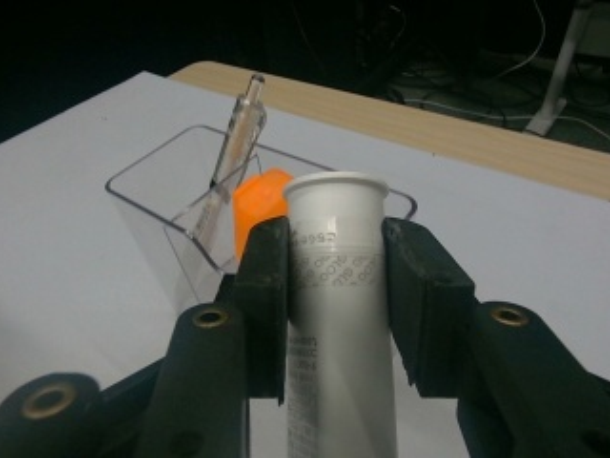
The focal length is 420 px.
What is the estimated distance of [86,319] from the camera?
0.258 metres

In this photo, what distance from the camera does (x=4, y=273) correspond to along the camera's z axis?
0.968ft

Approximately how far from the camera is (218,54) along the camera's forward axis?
1.222 metres

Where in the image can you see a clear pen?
(229,159)

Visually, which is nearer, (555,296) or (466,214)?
(555,296)

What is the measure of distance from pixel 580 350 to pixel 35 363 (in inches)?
11.83

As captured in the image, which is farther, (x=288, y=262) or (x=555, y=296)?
(x=555, y=296)

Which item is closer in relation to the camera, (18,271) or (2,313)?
(2,313)

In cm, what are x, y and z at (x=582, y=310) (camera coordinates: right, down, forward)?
(15.3, 4.5, 22.9)

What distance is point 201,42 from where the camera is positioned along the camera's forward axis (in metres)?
1.146

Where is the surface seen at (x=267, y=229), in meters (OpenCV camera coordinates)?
(-0.009, 0.000, 0.096)

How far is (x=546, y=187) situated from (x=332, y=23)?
121.0 centimetres

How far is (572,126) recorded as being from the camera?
147.3 centimetres

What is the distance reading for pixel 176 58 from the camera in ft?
3.532

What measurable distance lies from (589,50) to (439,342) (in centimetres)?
162.7

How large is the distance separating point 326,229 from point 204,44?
1.225 meters

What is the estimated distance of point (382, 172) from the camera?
0.336m

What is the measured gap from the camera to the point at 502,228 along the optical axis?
0.917 ft
